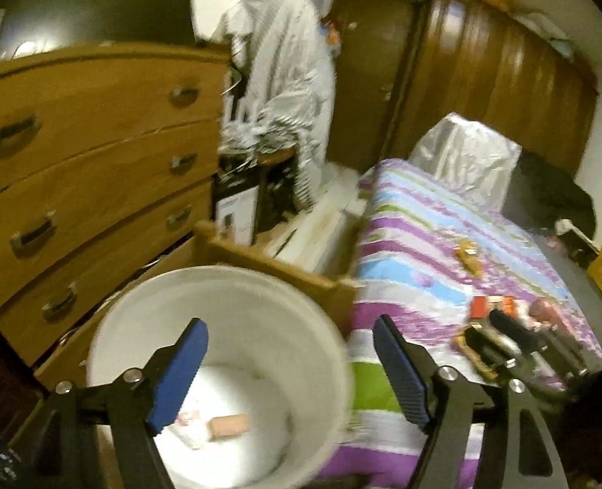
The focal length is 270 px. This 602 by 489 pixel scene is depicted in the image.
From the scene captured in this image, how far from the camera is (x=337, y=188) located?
7.049 feet

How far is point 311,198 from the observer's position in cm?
162.2

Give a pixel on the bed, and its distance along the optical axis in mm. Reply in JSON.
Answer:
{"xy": [440, 246], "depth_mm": 582}

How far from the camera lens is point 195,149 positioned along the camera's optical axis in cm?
68.0

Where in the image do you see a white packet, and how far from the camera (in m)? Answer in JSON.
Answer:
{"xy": [188, 422], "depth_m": 0.265}

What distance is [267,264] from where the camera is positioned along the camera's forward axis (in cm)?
35.4

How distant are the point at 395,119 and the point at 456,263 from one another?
2.045 m

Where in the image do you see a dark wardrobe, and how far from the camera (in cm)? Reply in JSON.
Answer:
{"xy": [483, 82], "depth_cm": 148.2}

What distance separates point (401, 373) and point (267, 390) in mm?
331

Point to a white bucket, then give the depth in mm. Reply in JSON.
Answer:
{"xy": [246, 306], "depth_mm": 314}

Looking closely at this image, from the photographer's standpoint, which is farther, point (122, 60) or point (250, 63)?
point (250, 63)

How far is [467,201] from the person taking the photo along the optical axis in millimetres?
1087

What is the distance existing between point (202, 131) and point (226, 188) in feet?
0.931

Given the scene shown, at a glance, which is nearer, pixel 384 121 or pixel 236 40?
pixel 236 40

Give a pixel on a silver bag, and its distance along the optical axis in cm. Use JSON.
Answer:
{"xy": [465, 155], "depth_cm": 143.8}

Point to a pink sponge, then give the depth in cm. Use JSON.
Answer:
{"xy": [229, 427], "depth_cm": 28.2}

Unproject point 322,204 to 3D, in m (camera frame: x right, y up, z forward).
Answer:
(0.149, 0.282, 1.821)

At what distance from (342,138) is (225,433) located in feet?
8.871

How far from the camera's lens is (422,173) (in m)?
1.212

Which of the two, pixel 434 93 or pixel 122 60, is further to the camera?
pixel 434 93

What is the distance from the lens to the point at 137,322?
0.243 metres

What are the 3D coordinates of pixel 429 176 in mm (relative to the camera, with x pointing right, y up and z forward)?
(667, 354, 1223)

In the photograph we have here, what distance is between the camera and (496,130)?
1.612 metres
